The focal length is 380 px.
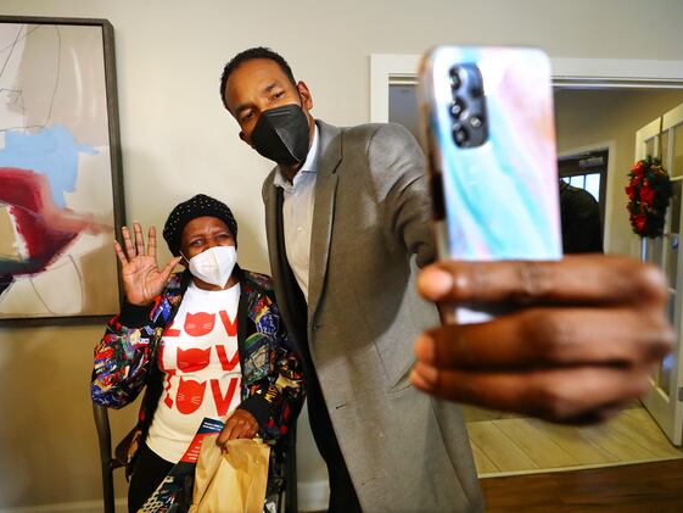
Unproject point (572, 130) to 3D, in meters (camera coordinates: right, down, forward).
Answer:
(2.39, -1.29, 3.96)

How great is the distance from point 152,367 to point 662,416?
2.89 m

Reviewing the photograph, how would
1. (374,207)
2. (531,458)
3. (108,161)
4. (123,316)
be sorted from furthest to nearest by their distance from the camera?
(531,458)
(108,161)
(123,316)
(374,207)

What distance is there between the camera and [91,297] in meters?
1.54

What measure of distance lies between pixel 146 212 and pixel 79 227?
245mm

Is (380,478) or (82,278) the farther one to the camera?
(82,278)

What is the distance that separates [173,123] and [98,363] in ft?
3.08

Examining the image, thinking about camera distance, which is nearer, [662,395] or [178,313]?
[178,313]

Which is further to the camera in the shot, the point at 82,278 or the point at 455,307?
the point at 82,278

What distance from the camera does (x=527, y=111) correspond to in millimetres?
336

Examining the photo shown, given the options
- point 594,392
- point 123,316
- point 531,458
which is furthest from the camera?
point 531,458

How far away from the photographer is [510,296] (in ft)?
0.93

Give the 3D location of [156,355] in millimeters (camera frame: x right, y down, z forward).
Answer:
(-562, 300, 1162)

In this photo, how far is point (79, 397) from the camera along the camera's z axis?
164 cm

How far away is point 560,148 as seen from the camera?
407cm

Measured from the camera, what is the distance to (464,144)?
32cm

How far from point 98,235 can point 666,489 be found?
9.34 feet

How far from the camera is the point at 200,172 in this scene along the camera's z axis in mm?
1569

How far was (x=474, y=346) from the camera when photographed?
28 centimetres

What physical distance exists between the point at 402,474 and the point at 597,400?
2.13ft

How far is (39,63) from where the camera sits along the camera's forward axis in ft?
4.62

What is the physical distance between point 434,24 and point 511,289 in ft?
5.42

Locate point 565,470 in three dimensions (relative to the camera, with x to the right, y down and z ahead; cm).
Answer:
(119, 114, 204)
